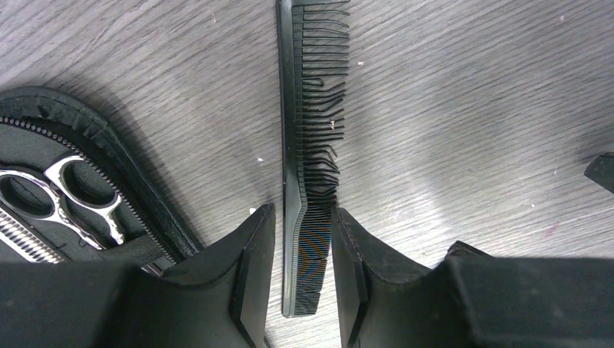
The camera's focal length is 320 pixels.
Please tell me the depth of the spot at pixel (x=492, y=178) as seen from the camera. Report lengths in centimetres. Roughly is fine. 15 centimetres
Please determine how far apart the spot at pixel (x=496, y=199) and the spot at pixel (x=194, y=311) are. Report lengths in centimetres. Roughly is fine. 15 centimetres
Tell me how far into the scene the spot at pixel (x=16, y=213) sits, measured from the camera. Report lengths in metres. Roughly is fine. 0.14 metres
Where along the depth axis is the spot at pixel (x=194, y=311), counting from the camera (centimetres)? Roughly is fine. 5 centimetres
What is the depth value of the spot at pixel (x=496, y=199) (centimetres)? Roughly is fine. 15 centimetres
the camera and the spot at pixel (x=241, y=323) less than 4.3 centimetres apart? no
